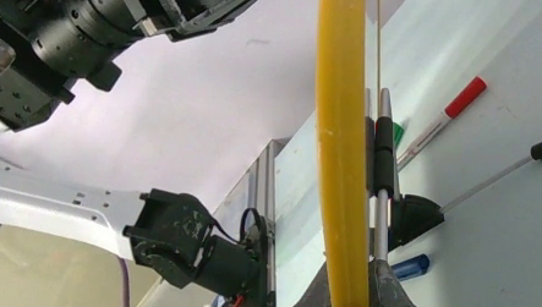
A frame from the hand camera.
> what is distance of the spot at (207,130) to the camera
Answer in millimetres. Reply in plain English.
From where the picture was taken, the spot at (207,130) is about 902 mm away.
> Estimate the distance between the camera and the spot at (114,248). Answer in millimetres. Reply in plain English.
The camera is separated from the spot at (114,248) by 583 mm.
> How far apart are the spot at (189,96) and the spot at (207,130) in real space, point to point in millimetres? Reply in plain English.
The vector from the spot at (189,96) to the spot at (207,130) has a length of 65 mm.
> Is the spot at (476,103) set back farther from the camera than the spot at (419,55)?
no
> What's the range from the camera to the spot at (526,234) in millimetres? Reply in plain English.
The estimated depth of the spot at (526,234) from the camera is 304 mm.
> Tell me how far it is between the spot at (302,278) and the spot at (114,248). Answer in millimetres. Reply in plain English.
The 3D distance between the spot at (302,278) and the spot at (114,248) comes to 203 mm.
